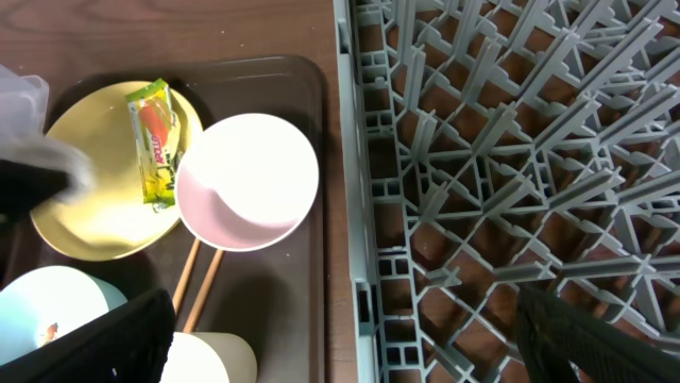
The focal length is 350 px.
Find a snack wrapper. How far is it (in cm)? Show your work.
Pixel: (156, 127)
Opposite edges: (137, 148), (178, 141)
Apparent span = √((178 − 137)² + (148 − 141)²) = 42 px
True span ≈ 4.2 cm
Distance from the camera = focal length × true span / apparent span = 350 × 4.2 / 42 = 35.0 cm
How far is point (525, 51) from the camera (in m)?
0.320
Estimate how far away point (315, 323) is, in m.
0.284
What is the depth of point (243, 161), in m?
0.318
